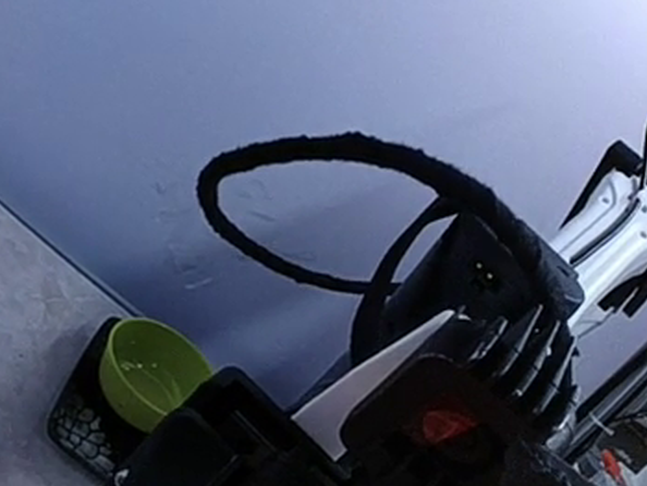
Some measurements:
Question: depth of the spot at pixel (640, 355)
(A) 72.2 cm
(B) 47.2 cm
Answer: A

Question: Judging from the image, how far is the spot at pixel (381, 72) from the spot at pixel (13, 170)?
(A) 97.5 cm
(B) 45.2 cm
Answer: B

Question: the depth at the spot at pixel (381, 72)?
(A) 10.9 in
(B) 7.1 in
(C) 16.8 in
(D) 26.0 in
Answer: D

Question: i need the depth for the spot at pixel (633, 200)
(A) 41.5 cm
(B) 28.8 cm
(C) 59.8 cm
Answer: A

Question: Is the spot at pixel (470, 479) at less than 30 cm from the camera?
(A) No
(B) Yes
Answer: B

